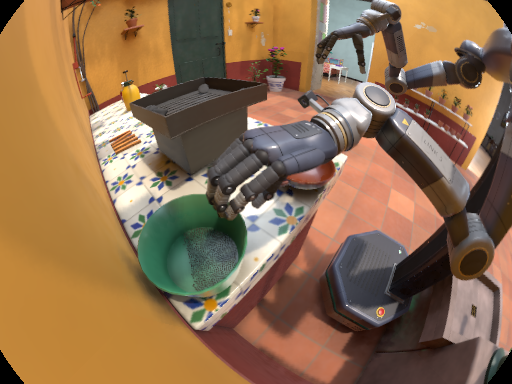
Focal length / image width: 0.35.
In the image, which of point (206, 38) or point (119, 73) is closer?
point (119, 73)

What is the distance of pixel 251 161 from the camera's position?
0.170 m

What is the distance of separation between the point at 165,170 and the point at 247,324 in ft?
2.640

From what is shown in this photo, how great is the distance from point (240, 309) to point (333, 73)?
745.4cm

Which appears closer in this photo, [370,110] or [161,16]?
[370,110]

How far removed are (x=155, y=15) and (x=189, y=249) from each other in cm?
298.8

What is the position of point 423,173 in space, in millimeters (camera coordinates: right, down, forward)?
(230, -25, 173)

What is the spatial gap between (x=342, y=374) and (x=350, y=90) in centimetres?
606.7

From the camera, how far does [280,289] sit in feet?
2.875

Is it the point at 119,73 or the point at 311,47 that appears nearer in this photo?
the point at 119,73

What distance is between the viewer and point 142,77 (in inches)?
71.58

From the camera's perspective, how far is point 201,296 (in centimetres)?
22.5

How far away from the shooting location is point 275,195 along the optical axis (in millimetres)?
405

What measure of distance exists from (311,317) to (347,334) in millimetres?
236

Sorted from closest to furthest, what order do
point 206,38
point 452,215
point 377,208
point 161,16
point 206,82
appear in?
point 452,215, point 206,82, point 377,208, point 161,16, point 206,38

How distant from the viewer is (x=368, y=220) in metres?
1.177

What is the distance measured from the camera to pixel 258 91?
1.406 ft

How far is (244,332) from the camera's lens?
711mm

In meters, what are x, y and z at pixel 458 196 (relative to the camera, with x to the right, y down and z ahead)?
(0.275, 0.006, 0.134)

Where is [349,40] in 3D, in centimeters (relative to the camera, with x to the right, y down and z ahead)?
(410.2, -664.7, 521.5)

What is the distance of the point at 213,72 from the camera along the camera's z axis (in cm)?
268.2

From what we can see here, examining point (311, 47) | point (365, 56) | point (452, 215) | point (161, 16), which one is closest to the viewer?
point (452, 215)

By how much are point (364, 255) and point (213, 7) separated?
374.5cm
